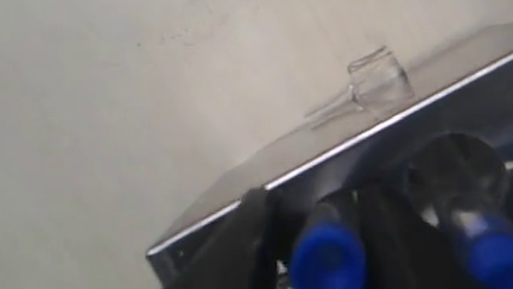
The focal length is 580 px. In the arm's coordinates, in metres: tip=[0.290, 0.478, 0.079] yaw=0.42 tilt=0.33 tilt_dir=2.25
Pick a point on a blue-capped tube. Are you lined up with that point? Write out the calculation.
Blue-capped tube: at (329, 266)
Going straight down, the gripper lands at: (321, 229)
Gap right in the image ≈ 0.003 m
Gap up in the image ≈ 0.001 m
Image right, in the arm's axes = (cos(yaw), sin(yaw)) = (cos(0.42), sin(0.42)) = (0.913, 0.408)
Image up, in the arm's axes = (-sin(yaw), cos(yaw)) = (-0.408, 0.913)
Move = gap right × image right + gap up × image up = 0.003 × (0.913, 0.408) + 0.001 × (-0.408, 0.913) = (0.002, 0.002) m
Goal = tip + move = (0.290, 0.478) + (0.002, 0.002) = (0.292, 0.480) m
Distance to move = √(0.002² + 0.002²) = 0.003 m
Lined up (within 0.02 m)? 0.003 < 0.02, so yes
